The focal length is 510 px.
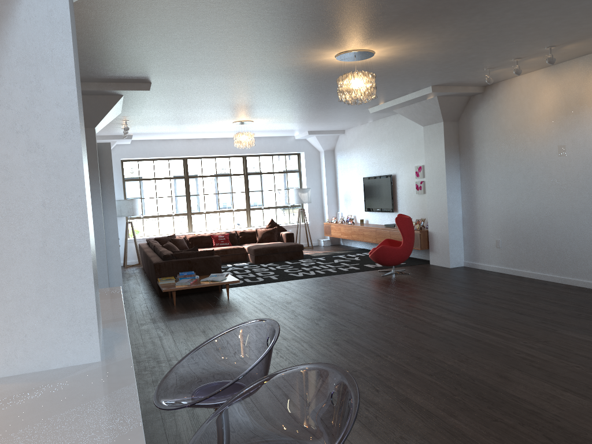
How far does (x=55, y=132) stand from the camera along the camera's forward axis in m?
2.05

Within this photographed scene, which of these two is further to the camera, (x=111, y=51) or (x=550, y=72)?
(x=550, y=72)

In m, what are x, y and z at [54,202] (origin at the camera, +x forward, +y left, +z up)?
(2.05, 0.97, 0.08)

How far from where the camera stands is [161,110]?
27.9 ft

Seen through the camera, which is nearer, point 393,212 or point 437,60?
point 437,60

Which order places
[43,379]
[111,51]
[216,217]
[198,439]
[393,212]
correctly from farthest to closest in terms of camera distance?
[216,217] → [393,212] → [111,51] → [43,379] → [198,439]

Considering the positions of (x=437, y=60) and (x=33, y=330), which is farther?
(x=437, y=60)

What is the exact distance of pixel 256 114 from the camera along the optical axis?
9.54 m

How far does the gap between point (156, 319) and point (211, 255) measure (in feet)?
6.61

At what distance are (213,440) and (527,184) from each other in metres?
7.20

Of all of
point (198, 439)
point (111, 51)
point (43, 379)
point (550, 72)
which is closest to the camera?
point (198, 439)

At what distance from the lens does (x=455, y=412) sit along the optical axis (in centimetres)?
336

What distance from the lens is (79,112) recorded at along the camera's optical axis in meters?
2.16

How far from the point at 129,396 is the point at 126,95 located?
565 cm

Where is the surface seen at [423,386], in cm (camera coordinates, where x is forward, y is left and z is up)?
(383, -95, -123)

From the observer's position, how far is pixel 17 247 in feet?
6.61

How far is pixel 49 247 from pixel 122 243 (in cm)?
1075

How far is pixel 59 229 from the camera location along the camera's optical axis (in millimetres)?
2066

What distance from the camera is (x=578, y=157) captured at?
22.0 feet

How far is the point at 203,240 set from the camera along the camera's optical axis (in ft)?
39.1

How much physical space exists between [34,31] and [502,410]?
11.0 feet

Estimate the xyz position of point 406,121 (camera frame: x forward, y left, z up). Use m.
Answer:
(10.42, -2.25, 2.05)

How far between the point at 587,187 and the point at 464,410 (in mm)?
4518
